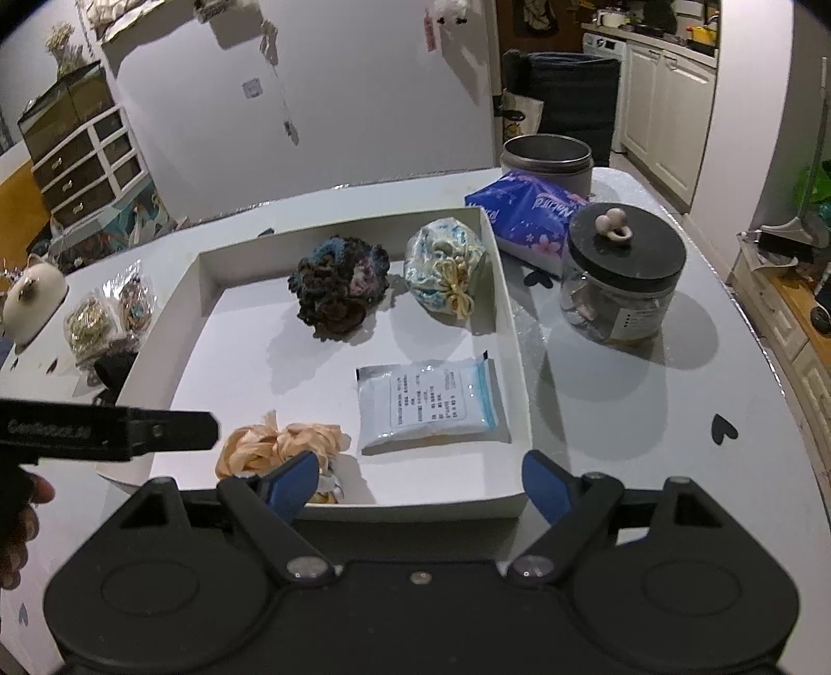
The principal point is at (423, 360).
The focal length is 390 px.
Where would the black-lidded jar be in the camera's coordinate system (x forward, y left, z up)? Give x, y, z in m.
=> [0.235, -0.135, 0.058]
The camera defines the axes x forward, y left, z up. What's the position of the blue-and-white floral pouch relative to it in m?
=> [0.293, -0.018, 0.070]
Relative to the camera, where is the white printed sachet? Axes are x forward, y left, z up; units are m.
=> [0.266, -0.004, -0.029]
